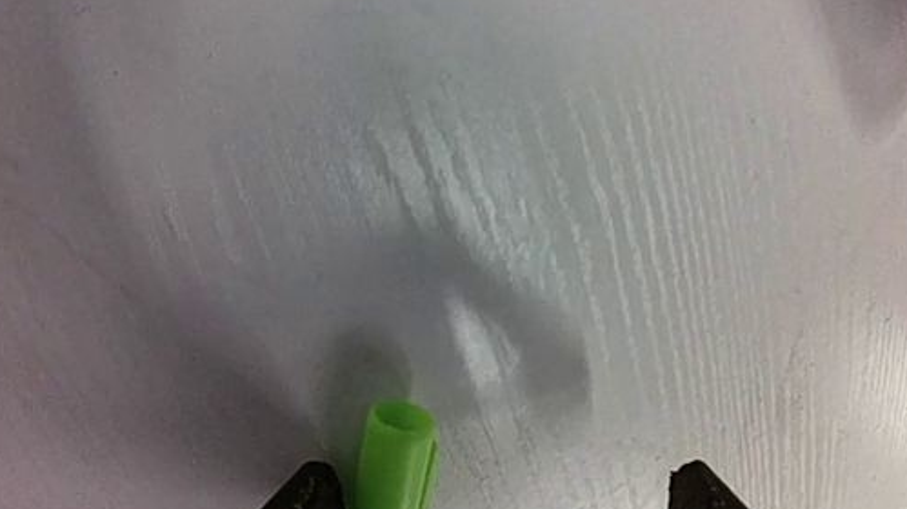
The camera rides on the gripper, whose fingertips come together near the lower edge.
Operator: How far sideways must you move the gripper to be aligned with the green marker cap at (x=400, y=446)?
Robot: Left by 1.7 cm
